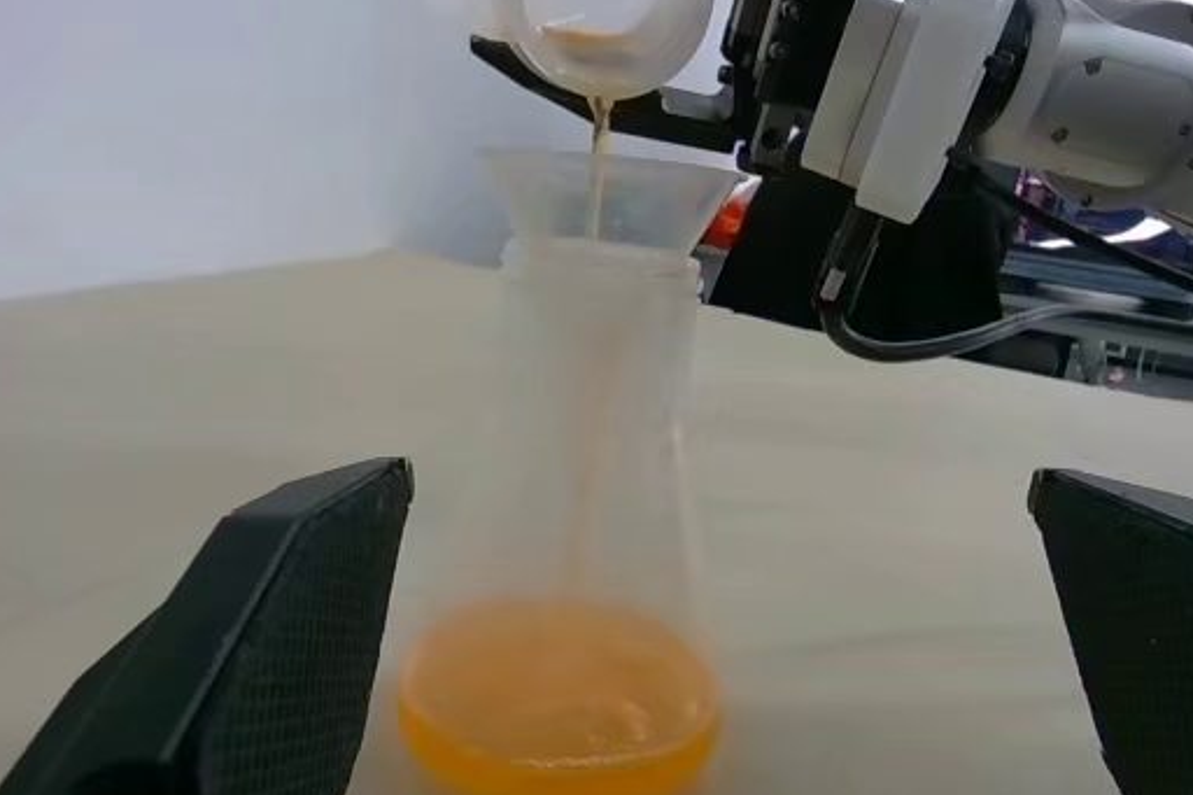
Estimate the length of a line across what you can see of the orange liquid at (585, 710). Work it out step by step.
Actual span ≈ 8.5 cm
Endpoints: (399, 704), (718, 715)
Span in the image = √((718 − 399)² + (715 − 704)²) = 319 px
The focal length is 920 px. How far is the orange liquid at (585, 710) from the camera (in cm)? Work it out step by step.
Distance = focal length × actual span ÷ span in the image = 920 × 8.5 ÷ 319 = 24.5 cm
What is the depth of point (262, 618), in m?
0.065
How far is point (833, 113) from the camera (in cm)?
20.1
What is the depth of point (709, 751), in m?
0.253
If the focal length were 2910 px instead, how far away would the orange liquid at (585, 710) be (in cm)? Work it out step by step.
Distance = focal length × actual span ÷ span in the image = 2910 × 8.5 ÷ 319 = 77.5 cm
